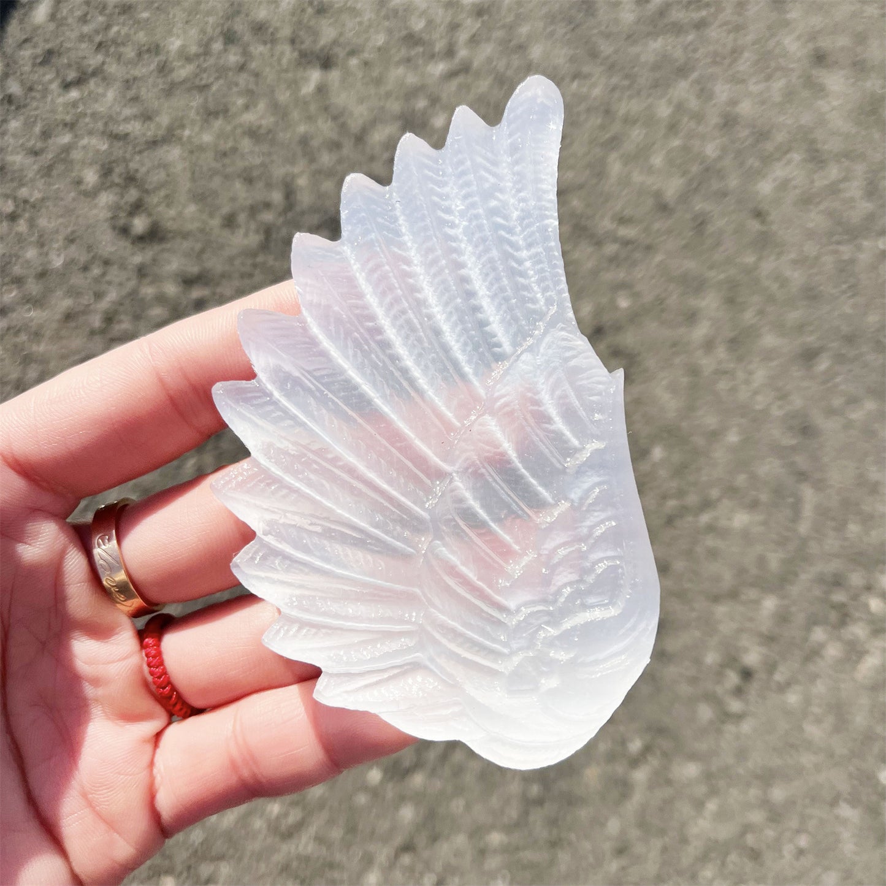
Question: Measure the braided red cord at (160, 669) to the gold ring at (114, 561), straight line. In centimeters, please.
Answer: 2.1 cm

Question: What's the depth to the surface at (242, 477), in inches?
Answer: 8.6 in

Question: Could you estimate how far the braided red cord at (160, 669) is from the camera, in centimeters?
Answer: 24.1 cm

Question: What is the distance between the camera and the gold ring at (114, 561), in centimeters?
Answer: 24.0 cm

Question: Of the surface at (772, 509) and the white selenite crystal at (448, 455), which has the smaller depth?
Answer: The white selenite crystal at (448, 455)

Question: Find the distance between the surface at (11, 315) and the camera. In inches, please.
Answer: 10.7 in

